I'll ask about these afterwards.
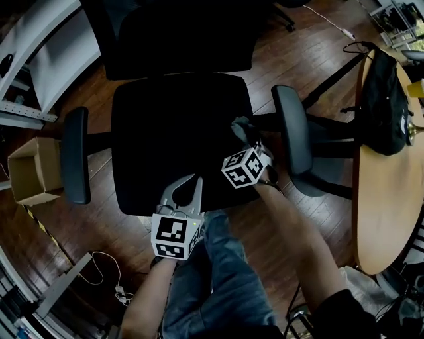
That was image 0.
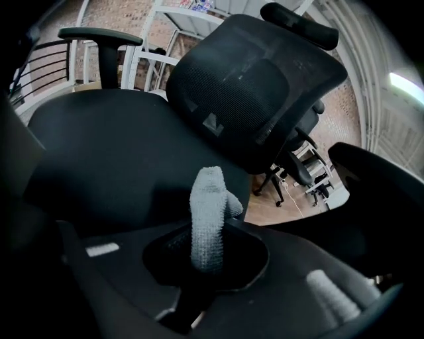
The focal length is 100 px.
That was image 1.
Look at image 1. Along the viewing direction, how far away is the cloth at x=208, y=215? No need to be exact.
From the lens, the cloth at x=208, y=215 is about 0.08 meters away.
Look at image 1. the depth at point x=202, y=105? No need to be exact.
Point x=202, y=105 appears at a camera distance of 0.28 meters.
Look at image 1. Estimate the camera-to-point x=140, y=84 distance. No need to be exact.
Seen from the camera, point x=140, y=84 lies at a depth of 1.03 meters.
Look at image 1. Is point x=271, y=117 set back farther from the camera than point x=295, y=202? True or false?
false
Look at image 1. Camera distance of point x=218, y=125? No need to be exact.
Looking through the camera, point x=218, y=125 is about 0.28 meters away.
